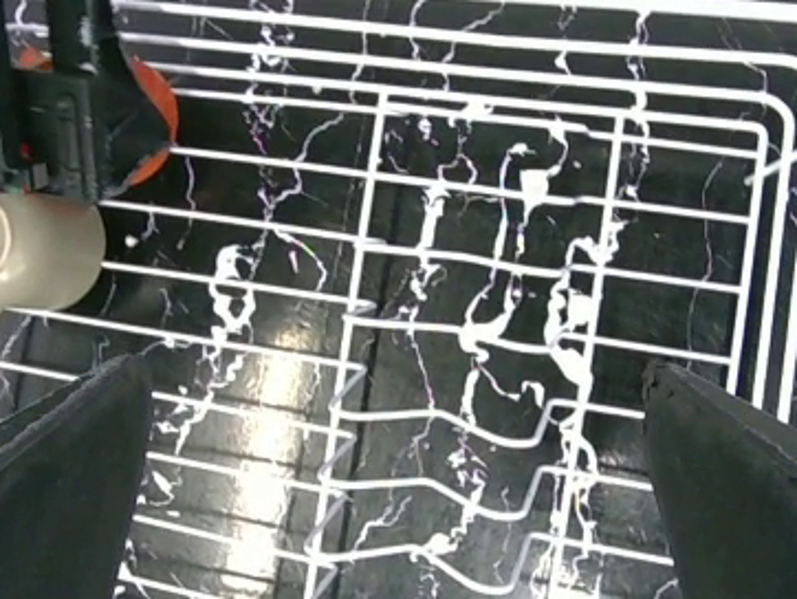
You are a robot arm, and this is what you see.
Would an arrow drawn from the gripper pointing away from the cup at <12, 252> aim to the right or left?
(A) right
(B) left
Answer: (A) right
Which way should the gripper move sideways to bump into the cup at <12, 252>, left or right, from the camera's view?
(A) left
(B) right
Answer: (A) left
